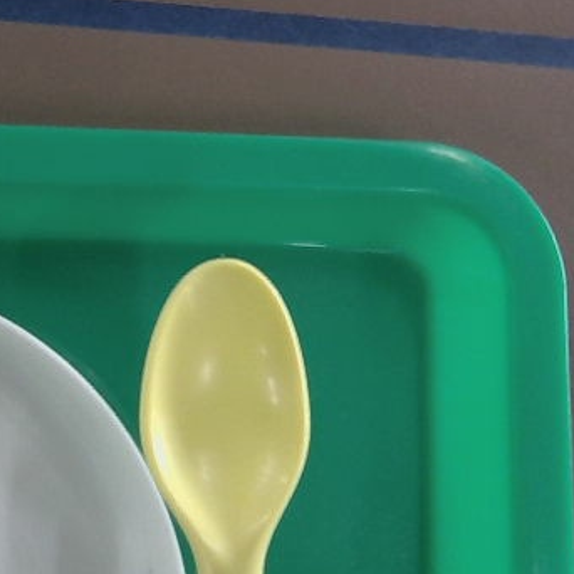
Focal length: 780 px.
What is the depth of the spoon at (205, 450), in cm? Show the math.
Physical size ≈ 3.2 cm
Opposite edges: (143, 450), (307, 450)
Size in pixels = 307 - 143 = 164 px
Distance from the camera = focal length · physical size / size in pixels = 780 · 3.2 / 164 = 15.2 cm
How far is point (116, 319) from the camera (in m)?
0.22
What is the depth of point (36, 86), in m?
0.23
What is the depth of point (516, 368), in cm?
19.9
